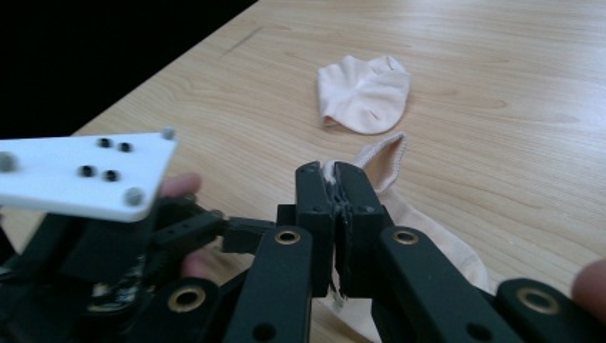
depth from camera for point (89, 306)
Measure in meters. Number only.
0.101
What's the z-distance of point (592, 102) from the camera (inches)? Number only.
9.8
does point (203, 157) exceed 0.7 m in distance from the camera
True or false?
false
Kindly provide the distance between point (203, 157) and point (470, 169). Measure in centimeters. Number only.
23.7
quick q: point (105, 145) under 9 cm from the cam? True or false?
false
